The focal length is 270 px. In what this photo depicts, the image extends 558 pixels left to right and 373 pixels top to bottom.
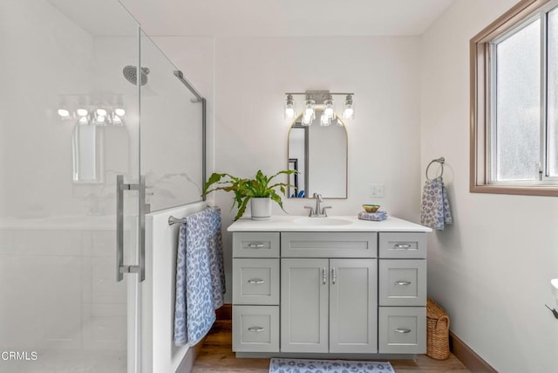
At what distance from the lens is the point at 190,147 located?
189cm

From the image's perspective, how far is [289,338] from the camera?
5.58 ft

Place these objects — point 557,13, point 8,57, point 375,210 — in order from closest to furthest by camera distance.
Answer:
point 8,57, point 557,13, point 375,210

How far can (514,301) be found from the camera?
4.58 ft

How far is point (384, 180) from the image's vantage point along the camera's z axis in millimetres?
2311

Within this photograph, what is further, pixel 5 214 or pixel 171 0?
pixel 171 0

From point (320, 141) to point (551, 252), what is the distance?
1546 mm

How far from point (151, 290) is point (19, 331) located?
568 mm

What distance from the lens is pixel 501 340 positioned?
1.48m

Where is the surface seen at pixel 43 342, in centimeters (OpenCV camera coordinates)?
(-61, 41, 71)

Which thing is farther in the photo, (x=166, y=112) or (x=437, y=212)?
(x=437, y=212)

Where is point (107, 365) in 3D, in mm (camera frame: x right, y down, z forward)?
(-621, 648, 993)

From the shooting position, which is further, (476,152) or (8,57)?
(476,152)

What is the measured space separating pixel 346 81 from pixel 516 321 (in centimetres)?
191

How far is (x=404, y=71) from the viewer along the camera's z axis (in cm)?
229

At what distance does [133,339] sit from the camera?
1156 mm

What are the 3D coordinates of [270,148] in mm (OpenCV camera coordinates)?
(-70, -323, 2307)

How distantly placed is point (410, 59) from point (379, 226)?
149 centimetres

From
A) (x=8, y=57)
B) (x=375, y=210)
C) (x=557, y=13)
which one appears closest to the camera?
(x=8, y=57)

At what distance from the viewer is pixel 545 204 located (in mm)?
1229

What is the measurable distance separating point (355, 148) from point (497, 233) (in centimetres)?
114

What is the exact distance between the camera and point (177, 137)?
164 centimetres

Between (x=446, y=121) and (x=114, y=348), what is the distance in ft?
7.50
